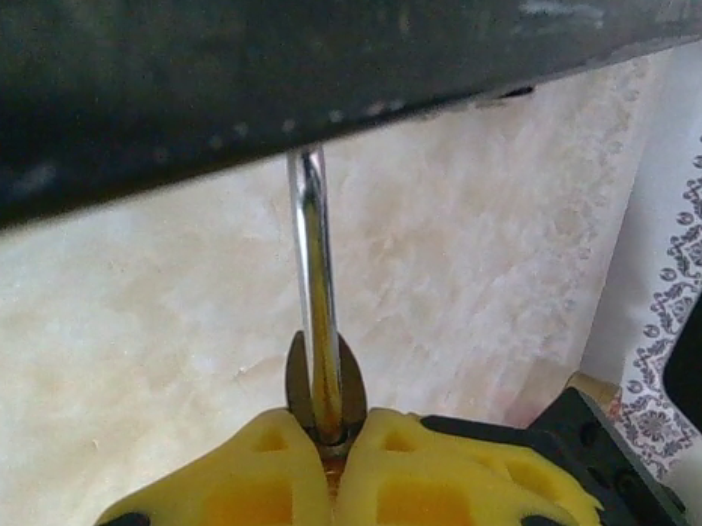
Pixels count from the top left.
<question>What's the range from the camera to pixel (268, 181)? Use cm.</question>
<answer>I'd estimate 15.4 centimeters.</answer>
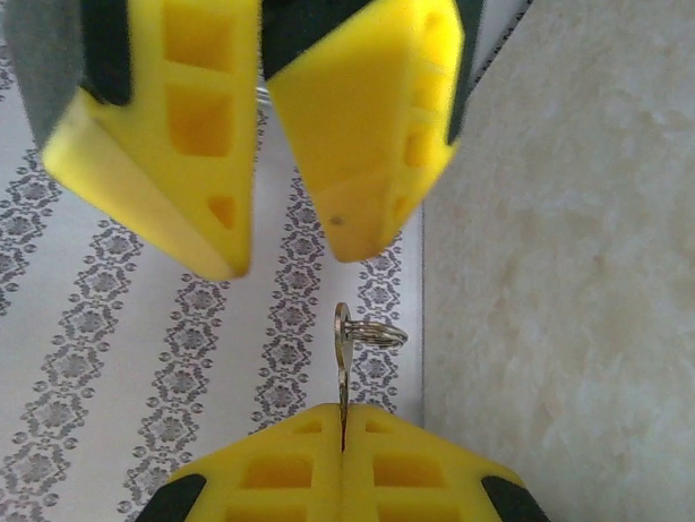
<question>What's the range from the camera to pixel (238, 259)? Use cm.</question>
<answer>I'd estimate 7.9 centimeters.</answer>
